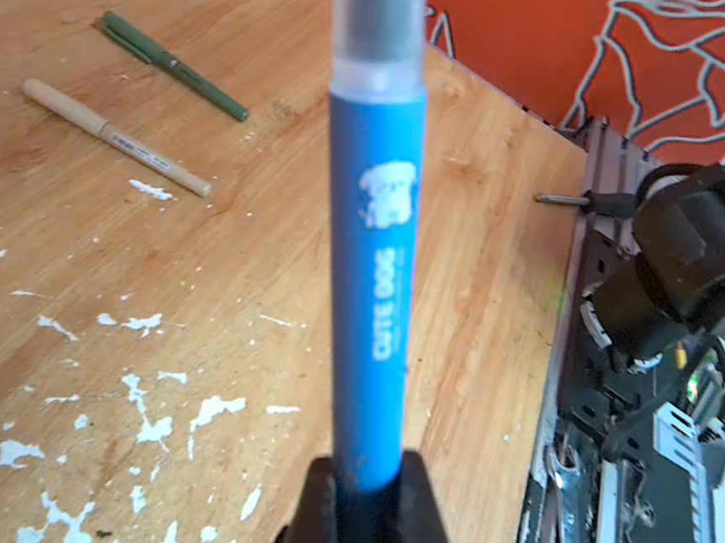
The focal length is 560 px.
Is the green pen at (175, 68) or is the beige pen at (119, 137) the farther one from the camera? The green pen
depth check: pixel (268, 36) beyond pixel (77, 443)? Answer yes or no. Yes
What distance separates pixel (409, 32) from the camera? About 2.3 in
